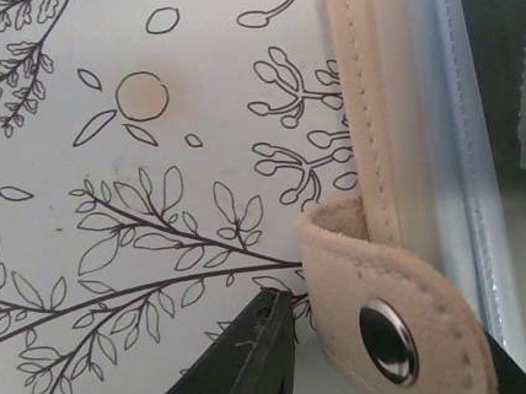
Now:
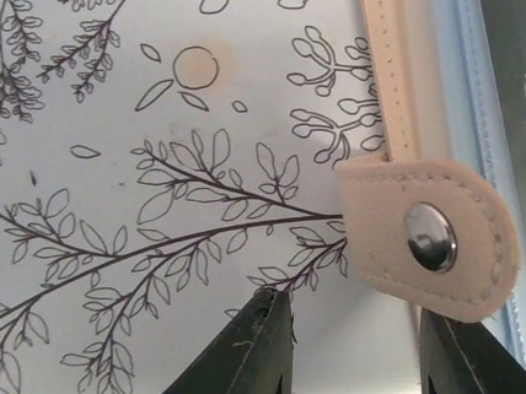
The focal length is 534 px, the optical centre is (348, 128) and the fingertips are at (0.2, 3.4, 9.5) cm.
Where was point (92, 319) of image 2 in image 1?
[28, 382]
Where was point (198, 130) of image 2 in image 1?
[146, 168]
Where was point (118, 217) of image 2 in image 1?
[56, 268]
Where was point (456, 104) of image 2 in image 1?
[440, 144]
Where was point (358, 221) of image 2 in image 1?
[317, 293]
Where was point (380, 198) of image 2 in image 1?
[337, 276]
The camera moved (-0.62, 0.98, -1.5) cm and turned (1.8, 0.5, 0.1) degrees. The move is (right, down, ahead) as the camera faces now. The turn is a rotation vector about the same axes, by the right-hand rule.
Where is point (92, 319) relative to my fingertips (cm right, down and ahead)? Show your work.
In image 1: (28, 382)
Lens distortion: small
With the camera's turn undone = (28, 382) rotated by (-1.8, -0.5, -0.1) degrees = (17, 405)
Disparity in y = 405 − 319 = 86 px
Pixels from centre = 405 − 128 = 277 px
Depth = (focal length × move down − pixels from centre × move ahead) ÷ disparity = (534 × 0.98 − 277 × (-1.5)) ÷ 86 = (523.32 − (-415.5)) ÷ 86 = 938.82 ÷ 86 = 10.9 cm
Right of the camera = (x − centre x) × depth ÷ focal length = (92 − 348) × 10.9 ÷ 534 = -5.2 cm
Down from the camera = (y − centre y) × depth ÷ focal length = (319 − 128) × 10.9 ÷ 534 = 3.9 cm
Offset = (right, down, depth) − fingertips = (-5.2, 3.9, 10.9) − (0.2, 3.4, 9.5) = (-5.4, 0.5, 1.4) cm
Between the fingers? no
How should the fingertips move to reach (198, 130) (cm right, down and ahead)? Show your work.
In image 1: (146, 168)
Lens distortion: small
With the camera's turn undone = (146, 168) rotated by (-1.8, -0.5, -0.1) degrees = (140, 185)
Disparity in x = 140 − 198 = -58 px
Pixels from centre = 140 − 348 = -208 px
Depth = (focal length × move right − pixels from centre × move ahead) ÷ disparity = (534 × (-0.62) − (-208) × (-1.5)) ÷ (-58) = (-331.08 − 312) ÷ (-58) = -643.08 ÷ (-58) = 11.1 cm
Right of the camera = (x − centre x) × depth ÷ focal length = (198 − 348) × 11.1 ÷ 534 = -3.1 cm
Down from the camera = (y − centre y) × depth ÷ focal length = (130 − 128) × 11.1 ÷ 534 = 0.0 cm
Offset = (right, down, depth) − fingertips = (-3.1, 0.0, 11.1) − (0.2, 3.4, 9.5) = (-3.3, -3.4, 1.6) cm
Between the fingers? no
